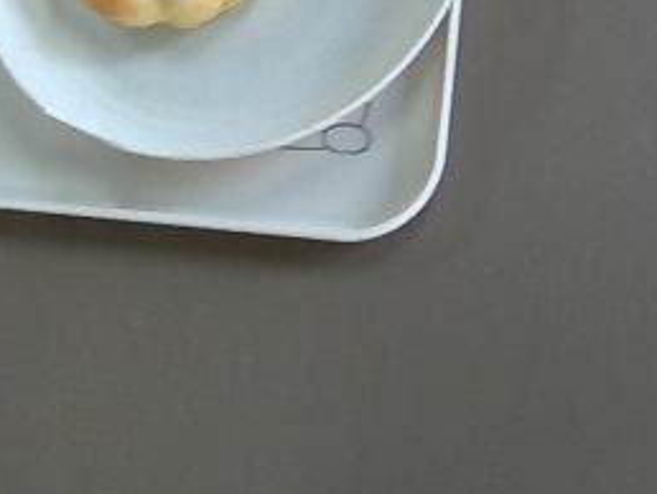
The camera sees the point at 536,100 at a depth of 17 inches.
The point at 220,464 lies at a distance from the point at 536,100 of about 7 inches.
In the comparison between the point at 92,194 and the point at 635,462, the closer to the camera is the point at 635,462.
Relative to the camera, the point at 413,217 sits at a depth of 17 inches.
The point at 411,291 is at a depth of 16 inches.
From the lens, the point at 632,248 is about 16 inches away.
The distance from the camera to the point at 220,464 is 16 inches.
